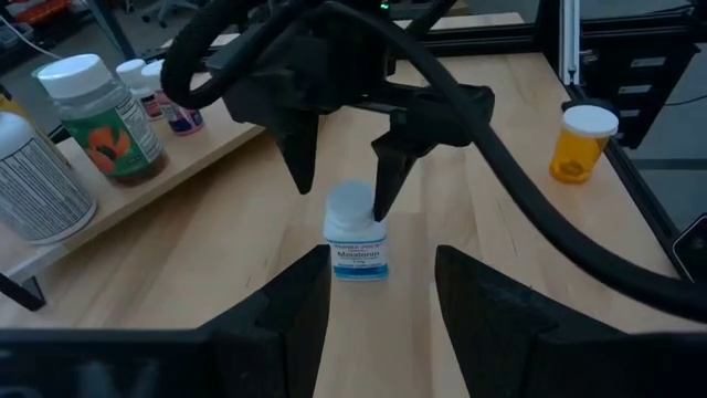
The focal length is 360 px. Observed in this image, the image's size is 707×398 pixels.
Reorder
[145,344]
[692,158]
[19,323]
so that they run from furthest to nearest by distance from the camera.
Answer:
[692,158] > [19,323] > [145,344]

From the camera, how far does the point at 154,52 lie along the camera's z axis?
2.315 feet

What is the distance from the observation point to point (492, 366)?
74 millimetres

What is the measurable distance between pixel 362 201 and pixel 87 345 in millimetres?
237

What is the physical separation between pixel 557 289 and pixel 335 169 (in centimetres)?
25.3

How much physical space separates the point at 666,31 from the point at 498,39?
0.785 feet

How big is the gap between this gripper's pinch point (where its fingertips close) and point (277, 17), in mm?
137

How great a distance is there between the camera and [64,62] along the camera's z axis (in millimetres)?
303

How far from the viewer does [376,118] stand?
1.600 ft

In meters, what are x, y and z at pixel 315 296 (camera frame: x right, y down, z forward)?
(-0.009, 0.021, 0.080)

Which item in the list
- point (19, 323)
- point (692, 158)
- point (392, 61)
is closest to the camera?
point (392, 61)

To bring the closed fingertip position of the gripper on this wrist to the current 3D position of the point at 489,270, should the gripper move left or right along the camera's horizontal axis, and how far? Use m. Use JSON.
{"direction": "right", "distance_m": 0.023}

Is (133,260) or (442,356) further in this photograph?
(133,260)

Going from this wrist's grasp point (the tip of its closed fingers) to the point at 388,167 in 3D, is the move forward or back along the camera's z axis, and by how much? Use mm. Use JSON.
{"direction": "forward", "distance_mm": 111}

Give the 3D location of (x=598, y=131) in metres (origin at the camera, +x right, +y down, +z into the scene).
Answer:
(0.217, -0.063, 0.318)

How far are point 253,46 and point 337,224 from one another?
0.457 ft

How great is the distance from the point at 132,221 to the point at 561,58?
601 mm

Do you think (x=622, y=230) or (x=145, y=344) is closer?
(x=145, y=344)

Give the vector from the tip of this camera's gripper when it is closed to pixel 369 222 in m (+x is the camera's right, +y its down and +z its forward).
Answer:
(0.000, -0.003, 0.157)

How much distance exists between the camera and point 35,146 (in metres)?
0.282

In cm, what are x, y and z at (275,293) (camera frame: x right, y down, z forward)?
(-1.6, 1.9, 7.3)

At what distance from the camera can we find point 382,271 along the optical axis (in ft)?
0.991

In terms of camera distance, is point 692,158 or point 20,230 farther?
point 692,158

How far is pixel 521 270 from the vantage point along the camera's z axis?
0.302 metres

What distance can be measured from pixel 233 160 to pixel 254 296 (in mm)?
409

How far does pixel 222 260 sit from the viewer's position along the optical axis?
34.1 cm

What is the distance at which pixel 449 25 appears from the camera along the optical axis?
656 millimetres
